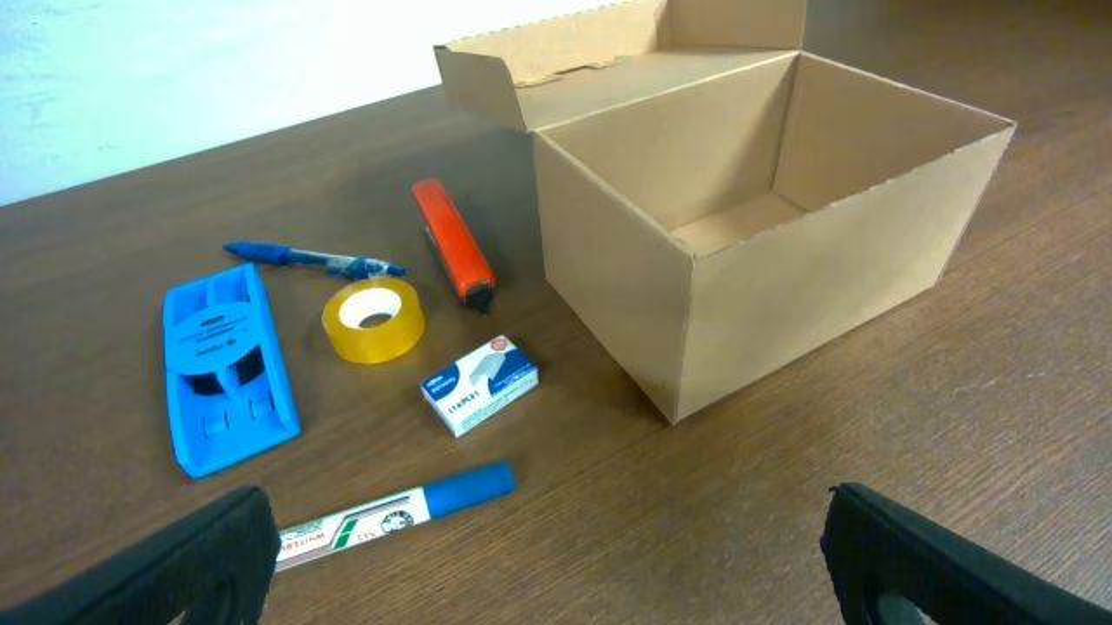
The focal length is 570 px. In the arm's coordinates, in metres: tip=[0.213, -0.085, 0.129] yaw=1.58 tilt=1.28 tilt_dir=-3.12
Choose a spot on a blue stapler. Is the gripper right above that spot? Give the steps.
Blue stapler: pixel (221, 363)
Spot straight below the gripper: below the image
Offset right in the image ≈ -0.179 m
Offset up in the image ≈ 0.145 m
Image right, in the arm's axes = (cos(yaw), sin(yaw)) = (cos(1.58), sin(1.58)) = (-0.009, 1.000)
Image up, in the arm's axes = (-sin(yaw), cos(yaw)) = (-1.000, -0.009)
Move = offset right × image right + offset up × image up = -0.179 × (-0.009, 1.000) + 0.145 × (-1.000, -0.009) = (-0.143, -0.180) m
Target = tip + move = (0.213, -0.085) + (-0.143, -0.180) = (0.070, -0.265) m
Length of the move = √((-0.143)² + (-0.180)²) = 0.230 m
Lined up (within 0.02 m)? 0.230 ≥ 0.02, so no
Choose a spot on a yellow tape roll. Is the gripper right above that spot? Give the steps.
Yellow tape roll: pixel (372, 325)
Spot straight below the gripper: below the image
Offset right in the image ≈ -0.115 m
Offset up in the image ≈ 0.187 m
Image right, in the arm's axes = (cos(yaw), sin(yaw)) = (cos(1.58), sin(1.58)) = (-0.009, 1.000)
Image up, in the arm's axes = (-sin(yaw), cos(yaw)) = (-1.000, -0.009)
Move = offset right × image right + offset up × image up = -0.115 × (-0.009, 1.000) + 0.187 × (-1.000, -0.009) = (-0.186, -0.117) m
Target = tip + move = (0.213, -0.085) + (-0.186, -0.117) = (0.027, -0.202) m
Length of the move = √((-0.186)² + (-0.117)²) = 0.220 m
Lined up (within 0.02 m)? 0.220 ≥ 0.02, so no
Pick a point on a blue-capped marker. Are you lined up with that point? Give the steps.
Blue-capped marker: pixel (391, 514)
Spot straight below the gripper: below the image
Offset right in the image ≈ -0.076 m
Offset up in the image ≈ 0.068 m
Image right, in the arm's axes = (cos(yaw), sin(yaw)) = (cos(1.58), sin(1.58)) = (-0.009, 1.000)
Image up, in the arm's axes = (-sin(yaw), cos(yaw)) = (-1.000, -0.009)
Move = offset right × image right + offset up × image up = -0.076 × (-0.009, 1.000) + 0.068 × (-1.000, -0.009) = (-0.067, -0.077) m
Target = tip + move = (0.213, -0.085) + (-0.067, -0.077) = (0.146, -0.162) m
Length of the move = √((-0.067)² + (-0.077)²) = 0.102 m
Lined up (within 0.02 m)? 0.102 ≥ 0.02, so no
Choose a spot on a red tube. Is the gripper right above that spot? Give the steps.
Red tube: pixel (454, 242)
Spot straight below the gripper: below the image
Offset right in the image ≈ -0.069 m
Offset up in the image ≈ 0.230 m
Image right, in the arm's axes = (cos(yaw), sin(yaw)) = (cos(1.58), sin(1.58)) = (-0.009, 1.000)
Image up, in the arm's axes = (-sin(yaw), cos(yaw)) = (-1.000, -0.009)
Move = offset right × image right + offset up × image up = -0.069 × (-0.009, 1.000) + 0.230 × (-1.000, -0.009) = (-0.229, -0.071) m
Target = tip + move = (0.213, -0.085) + (-0.229, -0.071) = (-0.016, -0.156) m
Length of the move = √((-0.229)² + (-0.071)²) = 0.240 m
Lined up (within 0.02 m)? 0.240 ≥ 0.02, so no
